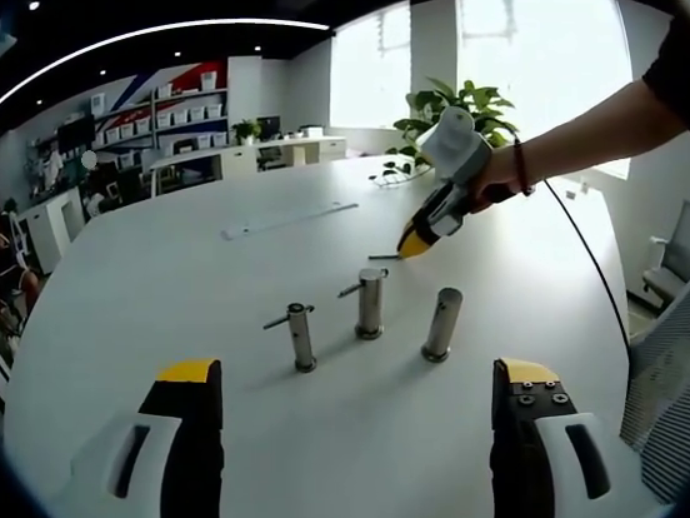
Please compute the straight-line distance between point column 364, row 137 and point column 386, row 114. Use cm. 53.1 centimetres
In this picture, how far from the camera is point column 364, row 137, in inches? 136.9 inches
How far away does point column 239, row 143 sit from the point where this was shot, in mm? 2922 millimetres
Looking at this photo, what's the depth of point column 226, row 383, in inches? 7.3 inches
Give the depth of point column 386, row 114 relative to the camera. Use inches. 119.6 inches
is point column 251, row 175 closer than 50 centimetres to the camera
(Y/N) N
